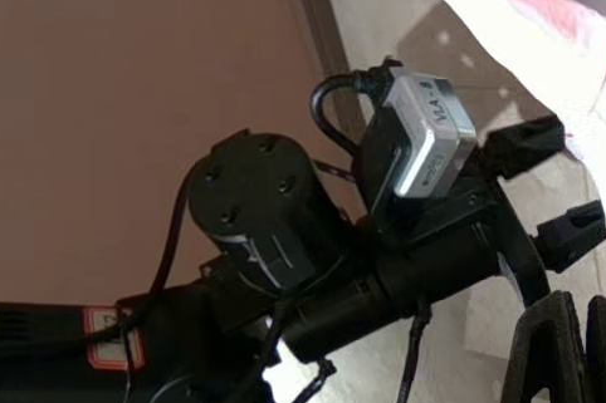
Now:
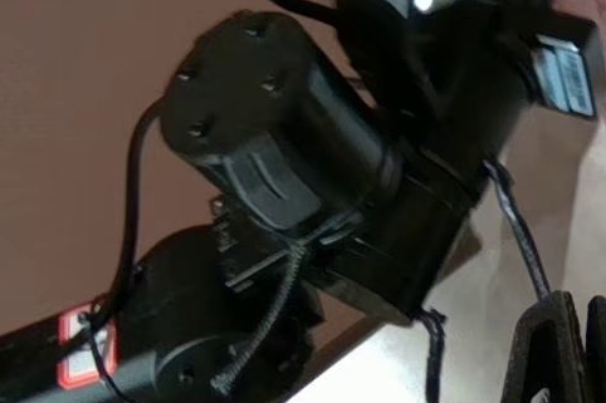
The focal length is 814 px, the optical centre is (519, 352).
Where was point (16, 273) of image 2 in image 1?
out of view
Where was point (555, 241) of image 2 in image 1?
hidden
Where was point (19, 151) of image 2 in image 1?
out of view
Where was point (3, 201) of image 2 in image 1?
out of view
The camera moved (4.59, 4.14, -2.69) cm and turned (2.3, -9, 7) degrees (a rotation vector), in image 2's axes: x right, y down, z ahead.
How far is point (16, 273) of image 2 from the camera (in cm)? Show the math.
Match in image 1: out of view, so can't triangulate
Depth ≈ 71.7 cm
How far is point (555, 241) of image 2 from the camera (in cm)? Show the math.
Match in image 1: hidden, so can't triangulate
Depth ≈ 98.0 cm
